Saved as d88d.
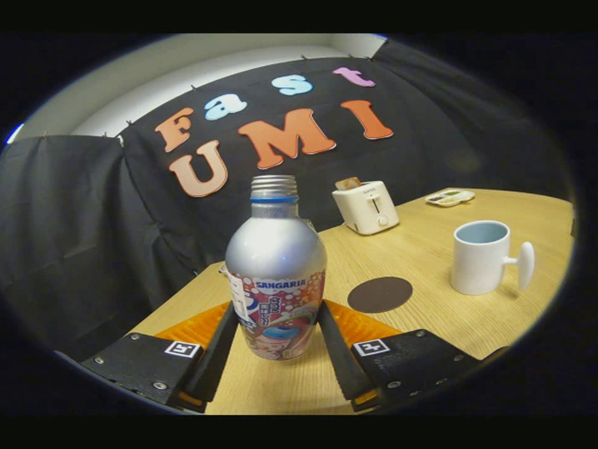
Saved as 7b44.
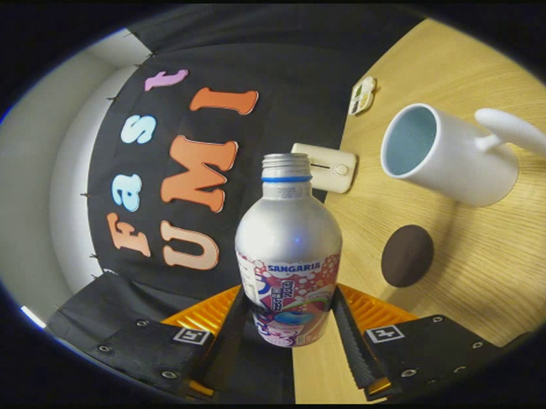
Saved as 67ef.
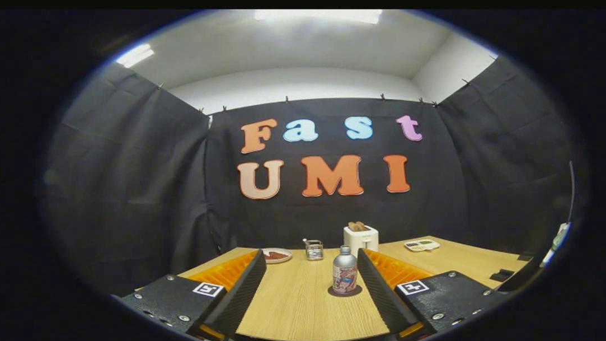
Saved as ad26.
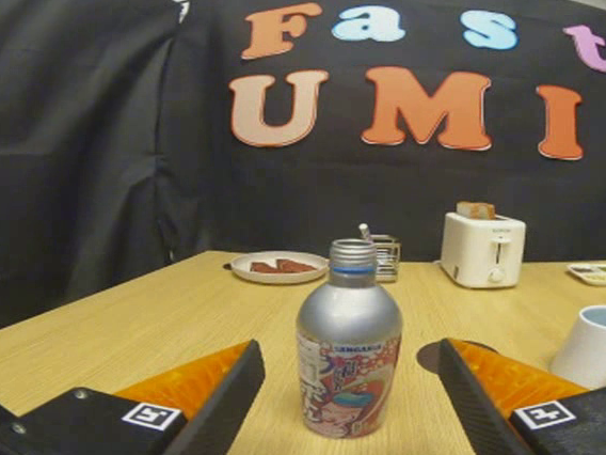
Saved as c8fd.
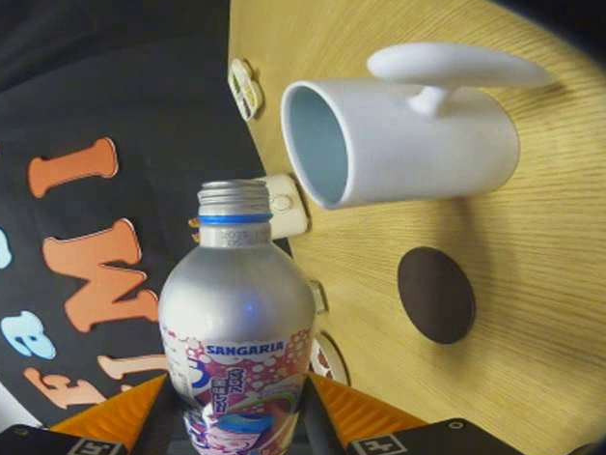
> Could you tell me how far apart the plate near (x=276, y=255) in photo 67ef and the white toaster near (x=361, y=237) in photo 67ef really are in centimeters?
approximately 34.3 centimeters
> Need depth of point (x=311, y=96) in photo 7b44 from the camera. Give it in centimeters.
approximately 71.0 centimeters
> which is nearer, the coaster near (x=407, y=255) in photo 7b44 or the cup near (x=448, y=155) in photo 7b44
the cup
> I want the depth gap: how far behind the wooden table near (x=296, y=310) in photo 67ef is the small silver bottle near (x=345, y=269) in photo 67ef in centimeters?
approximately 7.3 centimeters
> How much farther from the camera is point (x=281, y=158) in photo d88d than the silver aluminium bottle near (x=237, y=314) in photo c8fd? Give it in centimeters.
66.9 centimeters
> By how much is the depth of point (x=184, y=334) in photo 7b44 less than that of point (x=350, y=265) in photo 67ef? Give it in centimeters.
25.6 centimeters
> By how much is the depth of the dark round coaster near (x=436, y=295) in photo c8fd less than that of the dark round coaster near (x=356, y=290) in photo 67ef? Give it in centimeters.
10.3 centimeters
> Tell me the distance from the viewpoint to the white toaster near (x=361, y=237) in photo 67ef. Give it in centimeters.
approximately 58.9 centimeters
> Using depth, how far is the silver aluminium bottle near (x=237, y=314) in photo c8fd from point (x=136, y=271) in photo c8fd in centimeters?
approximately 71.9 centimeters
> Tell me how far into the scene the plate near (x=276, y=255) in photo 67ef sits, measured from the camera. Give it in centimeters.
approximately 66.8 centimeters
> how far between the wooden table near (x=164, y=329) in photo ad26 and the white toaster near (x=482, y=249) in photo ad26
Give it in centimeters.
approximately 47.1 centimeters
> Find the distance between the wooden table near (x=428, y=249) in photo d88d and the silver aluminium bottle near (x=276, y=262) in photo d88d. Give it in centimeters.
approximately 29.7 centimeters
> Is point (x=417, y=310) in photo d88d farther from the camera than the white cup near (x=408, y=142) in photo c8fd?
yep
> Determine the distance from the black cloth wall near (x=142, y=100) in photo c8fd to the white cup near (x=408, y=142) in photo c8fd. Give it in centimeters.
approximately 85.1 centimeters
